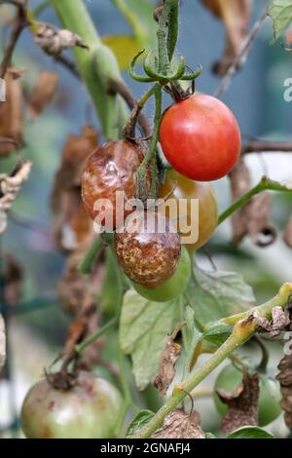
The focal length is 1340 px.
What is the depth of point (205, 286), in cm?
57.0
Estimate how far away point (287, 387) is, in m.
0.51
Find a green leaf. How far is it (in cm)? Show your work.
Location: (145, 332)
Endpoints: (140, 389), (148, 300)
Span in pixels = √((148 − 140)² + (389 − 300)²) = 89 px
Actual span ≈ 3.8 cm
Distance from the camera = focal length × actual span / span in pixels = 1340 × 3.8 / 89 = 57.2 cm
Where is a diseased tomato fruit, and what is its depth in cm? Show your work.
Location: (72, 409)
Endpoints: (21, 415), (122, 404)
Span in pixels = √((122 − 21)² + (415 − 404)²) = 102 px
Actual span ≈ 4.4 cm
Distance from the camera = focal length × actual span / span in pixels = 1340 × 4.4 / 102 = 57.8 cm
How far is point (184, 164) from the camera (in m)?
0.47
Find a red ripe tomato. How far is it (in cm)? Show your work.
Location: (200, 137)
Endpoints: (181, 100), (221, 176)
Span in pixels = √((221 − 181)² + (176 − 100)²) = 86 px
Actual span ≈ 3.0 cm
Distance from the camera = focal length × actual span / span in pixels = 1340 × 3.0 / 86 = 46.7 cm
